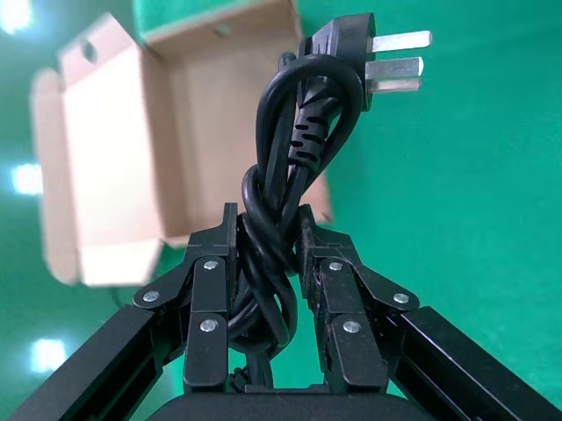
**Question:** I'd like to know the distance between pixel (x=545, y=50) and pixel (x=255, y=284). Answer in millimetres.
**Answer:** Approximately 410 mm.

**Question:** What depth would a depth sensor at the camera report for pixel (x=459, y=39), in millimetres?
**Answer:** 414 mm.

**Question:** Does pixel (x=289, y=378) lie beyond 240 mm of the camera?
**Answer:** yes

